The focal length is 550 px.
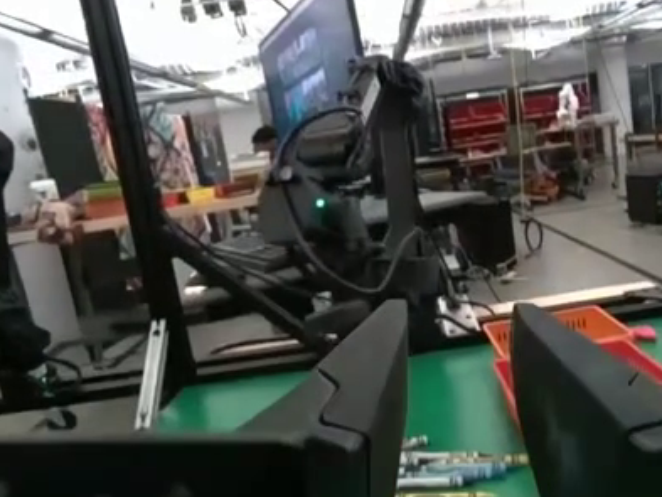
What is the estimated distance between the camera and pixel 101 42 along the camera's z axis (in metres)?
0.670

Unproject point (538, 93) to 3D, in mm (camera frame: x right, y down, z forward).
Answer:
(2070, -1552, 5143)

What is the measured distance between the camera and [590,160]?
5227 millimetres

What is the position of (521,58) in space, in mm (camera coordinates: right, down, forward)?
(1887, -1892, 5113)

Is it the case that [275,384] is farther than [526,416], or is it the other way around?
[275,384]

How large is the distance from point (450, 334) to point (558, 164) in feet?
16.272

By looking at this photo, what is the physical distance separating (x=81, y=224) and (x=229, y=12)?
2.618m

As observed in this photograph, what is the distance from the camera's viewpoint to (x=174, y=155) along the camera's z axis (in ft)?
13.462

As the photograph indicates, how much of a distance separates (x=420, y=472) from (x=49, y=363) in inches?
28.00

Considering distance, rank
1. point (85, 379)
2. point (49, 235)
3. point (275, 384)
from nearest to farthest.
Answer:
point (275, 384) → point (85, 379) → point (49, 235)

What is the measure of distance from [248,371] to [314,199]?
47.4cm

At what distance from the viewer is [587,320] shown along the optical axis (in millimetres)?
730

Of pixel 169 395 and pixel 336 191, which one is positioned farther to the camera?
pixel 169 395

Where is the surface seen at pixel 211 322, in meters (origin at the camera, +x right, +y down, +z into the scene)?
(-0.254, 0.160, 1.225)

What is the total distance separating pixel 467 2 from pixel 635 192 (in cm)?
236.3

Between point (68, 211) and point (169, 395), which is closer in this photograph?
point (169, 395)

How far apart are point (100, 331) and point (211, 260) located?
10.200 ft

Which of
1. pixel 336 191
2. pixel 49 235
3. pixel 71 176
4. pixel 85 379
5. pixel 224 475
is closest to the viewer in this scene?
pixel 224 475

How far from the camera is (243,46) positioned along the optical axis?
486.4cm

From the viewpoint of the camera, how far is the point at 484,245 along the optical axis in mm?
3565

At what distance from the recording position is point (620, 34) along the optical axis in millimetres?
4908

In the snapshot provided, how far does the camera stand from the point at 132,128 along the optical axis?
0.725 metres

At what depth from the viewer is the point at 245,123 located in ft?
16.753
